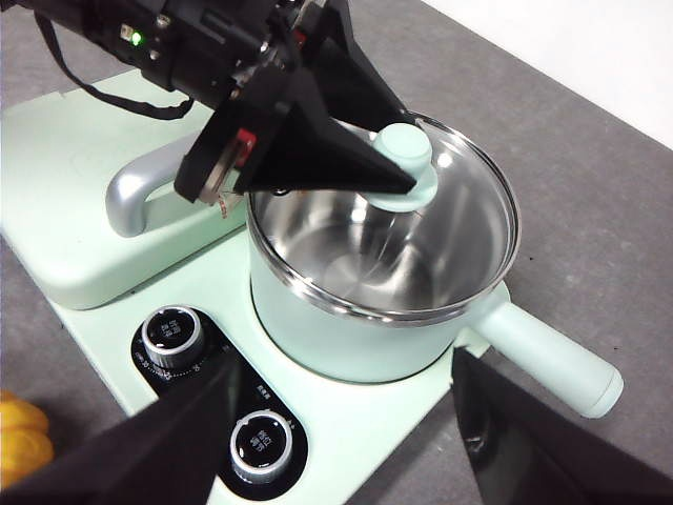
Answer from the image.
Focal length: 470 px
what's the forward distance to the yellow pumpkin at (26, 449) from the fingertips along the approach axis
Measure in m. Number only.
0.104
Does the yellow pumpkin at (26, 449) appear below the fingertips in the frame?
yes
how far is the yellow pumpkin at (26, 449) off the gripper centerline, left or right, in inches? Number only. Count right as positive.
-7.1
